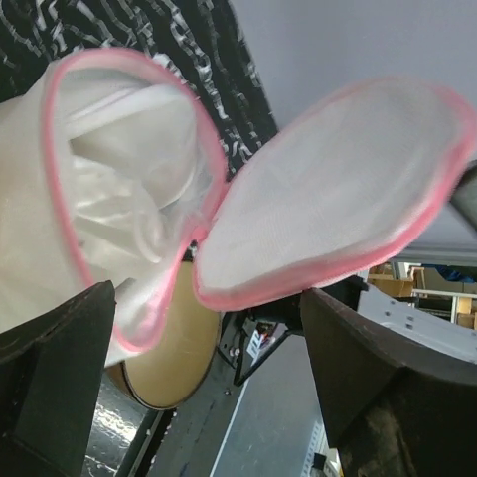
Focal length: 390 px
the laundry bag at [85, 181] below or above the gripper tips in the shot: above
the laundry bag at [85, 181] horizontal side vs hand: left
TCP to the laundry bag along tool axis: 76 millimeters
